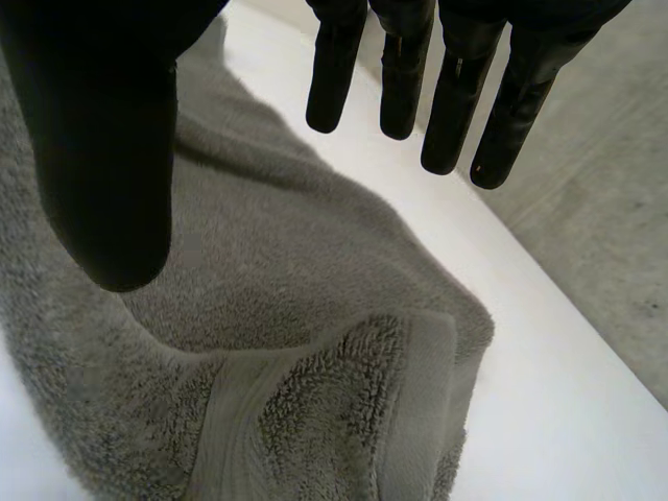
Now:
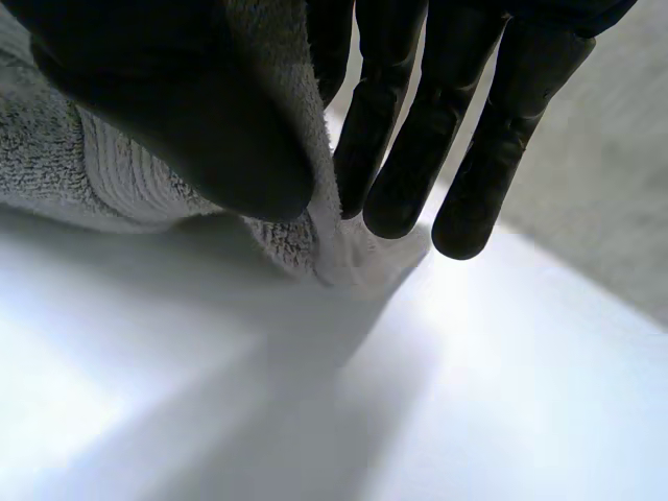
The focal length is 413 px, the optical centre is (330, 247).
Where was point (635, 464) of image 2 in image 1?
out of view
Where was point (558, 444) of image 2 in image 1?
out of view
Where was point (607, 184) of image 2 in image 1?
out of view
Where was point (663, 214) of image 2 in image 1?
out of view
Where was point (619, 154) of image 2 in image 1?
out of view
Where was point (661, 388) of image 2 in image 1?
out of view
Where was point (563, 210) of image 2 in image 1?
out of view
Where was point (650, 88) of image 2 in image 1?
out of view
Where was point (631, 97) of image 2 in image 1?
out of view
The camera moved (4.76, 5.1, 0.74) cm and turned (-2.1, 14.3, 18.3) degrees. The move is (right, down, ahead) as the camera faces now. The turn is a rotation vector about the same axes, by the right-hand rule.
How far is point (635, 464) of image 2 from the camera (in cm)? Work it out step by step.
In image 1: out of view, so can't triangulate
Depth by eye ≈ 30.0 cm
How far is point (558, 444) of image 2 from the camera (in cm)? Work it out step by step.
In image 1: out of view, so can't triangulate
Depth by eye ≈ 28.5 cm
